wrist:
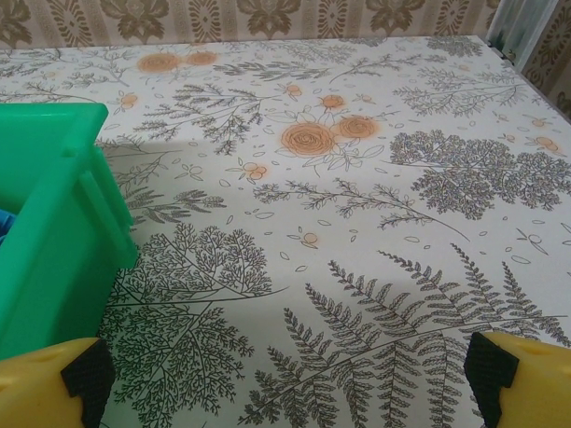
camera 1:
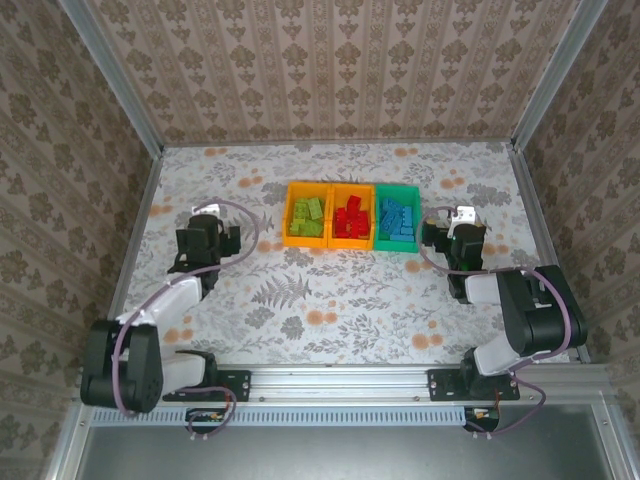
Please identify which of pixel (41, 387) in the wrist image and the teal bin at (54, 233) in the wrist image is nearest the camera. Pixel (41, 387) in the wrist image is closer.
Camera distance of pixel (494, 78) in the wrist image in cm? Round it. 34 centimeters.
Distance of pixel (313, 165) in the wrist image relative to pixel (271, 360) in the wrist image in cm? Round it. Roughly 14 centimeters.
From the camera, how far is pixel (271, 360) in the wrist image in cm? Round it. Somewhere near 16 centimeters.
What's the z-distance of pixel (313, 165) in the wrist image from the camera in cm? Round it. About 25 centimeters.
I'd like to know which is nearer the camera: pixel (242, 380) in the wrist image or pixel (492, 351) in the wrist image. Pixel (492, 351) in the wrist image is in front.
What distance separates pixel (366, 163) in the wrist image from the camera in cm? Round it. That's 25 centimeters.
